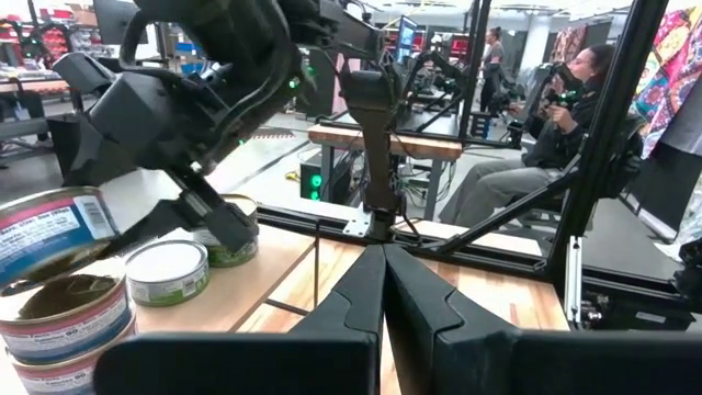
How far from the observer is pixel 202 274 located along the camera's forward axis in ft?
1.267

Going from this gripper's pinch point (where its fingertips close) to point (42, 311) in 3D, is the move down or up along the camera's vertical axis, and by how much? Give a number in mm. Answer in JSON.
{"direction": "down", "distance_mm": 56}

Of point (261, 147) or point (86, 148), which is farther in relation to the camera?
point (261, 147)

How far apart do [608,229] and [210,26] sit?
3.383 meters

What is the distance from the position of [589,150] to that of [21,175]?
4.032m

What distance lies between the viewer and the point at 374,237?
777mm

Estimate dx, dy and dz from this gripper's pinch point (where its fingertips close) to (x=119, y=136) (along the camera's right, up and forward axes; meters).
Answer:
(-0.144, 0.056, 0.092)

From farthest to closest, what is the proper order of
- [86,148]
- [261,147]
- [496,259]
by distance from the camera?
[261,147]
[496,259]
[86,148]

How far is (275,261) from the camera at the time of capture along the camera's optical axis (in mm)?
454

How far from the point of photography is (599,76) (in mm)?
1771

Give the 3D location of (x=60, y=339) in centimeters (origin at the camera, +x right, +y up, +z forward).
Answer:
(-19.8, -9.4, 23.8)

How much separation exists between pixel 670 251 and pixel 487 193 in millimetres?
1640

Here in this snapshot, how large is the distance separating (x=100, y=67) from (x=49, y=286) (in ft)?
0.532

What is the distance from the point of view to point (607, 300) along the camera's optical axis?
0.658 meters

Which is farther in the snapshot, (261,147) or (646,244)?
(261,147)

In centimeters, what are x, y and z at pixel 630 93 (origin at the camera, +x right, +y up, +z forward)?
(42.7, 16.4, 54.2)

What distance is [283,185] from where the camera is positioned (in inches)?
122.81

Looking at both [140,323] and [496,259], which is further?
[496,259]

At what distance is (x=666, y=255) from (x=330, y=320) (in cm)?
333.5

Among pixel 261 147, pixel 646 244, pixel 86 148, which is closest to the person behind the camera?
pixel 86 148

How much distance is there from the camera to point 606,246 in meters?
2.571

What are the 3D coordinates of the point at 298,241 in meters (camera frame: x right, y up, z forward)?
(-0.077, -0.058, 0.502)

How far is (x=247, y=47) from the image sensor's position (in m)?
0.235

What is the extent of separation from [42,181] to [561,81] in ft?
12.443

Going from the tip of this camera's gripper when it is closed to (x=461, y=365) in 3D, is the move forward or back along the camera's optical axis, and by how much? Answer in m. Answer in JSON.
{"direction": "back", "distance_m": 0.061}

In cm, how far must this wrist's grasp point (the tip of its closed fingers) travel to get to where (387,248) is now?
0.9

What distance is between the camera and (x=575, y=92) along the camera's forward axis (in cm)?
176.9
